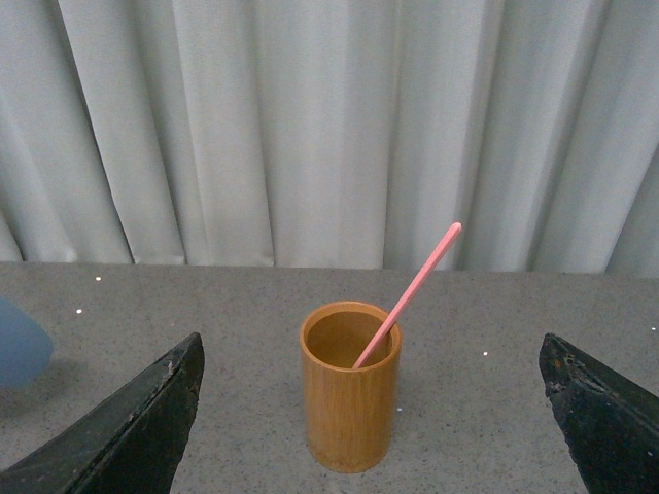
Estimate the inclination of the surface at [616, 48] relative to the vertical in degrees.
3 deg
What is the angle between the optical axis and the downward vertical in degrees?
59 deg
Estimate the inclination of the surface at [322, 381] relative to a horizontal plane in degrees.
89 deg
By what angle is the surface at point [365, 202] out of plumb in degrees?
0 deg
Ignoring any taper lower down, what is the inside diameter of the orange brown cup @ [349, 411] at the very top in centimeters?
7 centimetres
